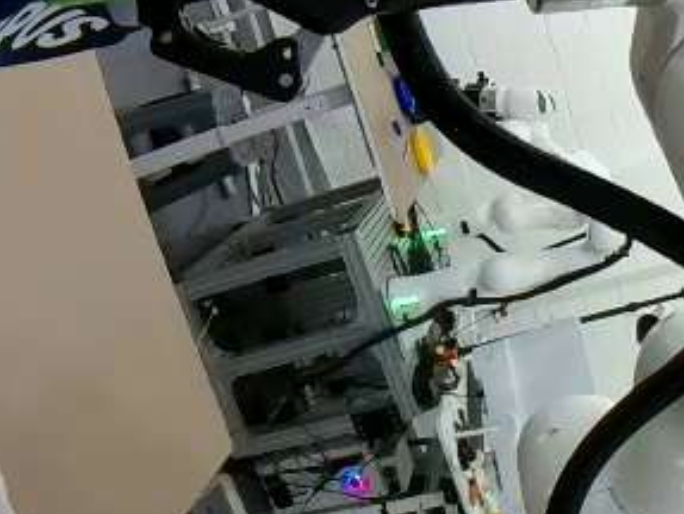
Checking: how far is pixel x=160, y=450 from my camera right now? About 88.4 centimeters.
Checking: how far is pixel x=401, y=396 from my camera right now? About 248.8 centimeters.
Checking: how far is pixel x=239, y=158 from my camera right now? About 267.2 centimeters.
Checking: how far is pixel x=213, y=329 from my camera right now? About 267.0 centimeters.
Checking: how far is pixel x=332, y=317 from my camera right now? About 253.5 centimeters.
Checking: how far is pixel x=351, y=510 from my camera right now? About 274.3 centimeters.
